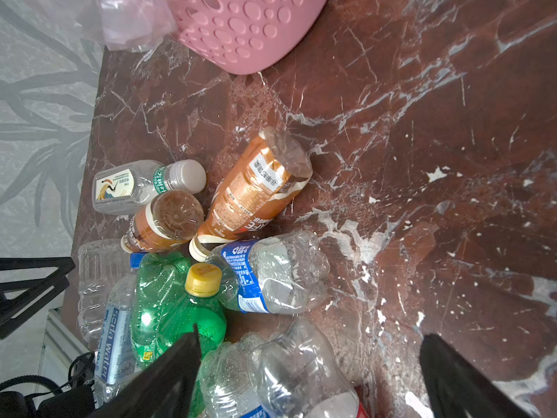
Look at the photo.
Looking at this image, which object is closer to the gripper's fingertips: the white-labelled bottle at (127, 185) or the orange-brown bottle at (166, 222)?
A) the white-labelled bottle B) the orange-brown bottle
B) the orange-brown bottle
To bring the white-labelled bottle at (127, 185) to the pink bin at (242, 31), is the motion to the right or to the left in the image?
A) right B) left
A) right
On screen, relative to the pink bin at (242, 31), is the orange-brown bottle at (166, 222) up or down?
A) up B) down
B) down
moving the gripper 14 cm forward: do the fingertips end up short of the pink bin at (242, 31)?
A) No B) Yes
B) Yes
